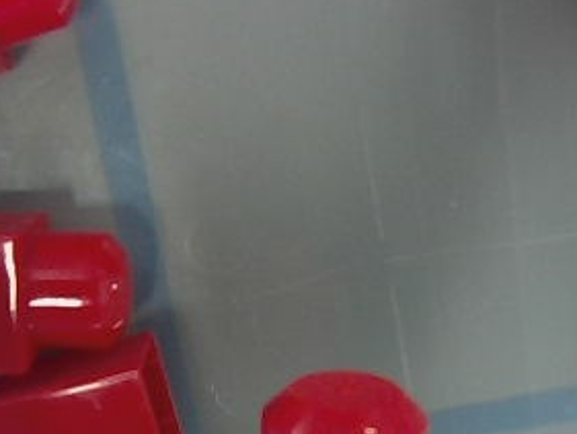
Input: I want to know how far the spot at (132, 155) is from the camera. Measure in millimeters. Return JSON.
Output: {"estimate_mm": 232}
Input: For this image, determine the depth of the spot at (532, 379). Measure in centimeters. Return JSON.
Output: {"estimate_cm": 25.0}
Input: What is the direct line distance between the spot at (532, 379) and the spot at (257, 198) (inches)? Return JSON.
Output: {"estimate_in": 3.4}
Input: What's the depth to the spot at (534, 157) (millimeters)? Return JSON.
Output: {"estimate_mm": 241}
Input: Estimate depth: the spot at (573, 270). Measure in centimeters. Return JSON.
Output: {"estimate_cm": 24.6}
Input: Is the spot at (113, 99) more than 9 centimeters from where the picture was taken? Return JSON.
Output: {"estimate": true}
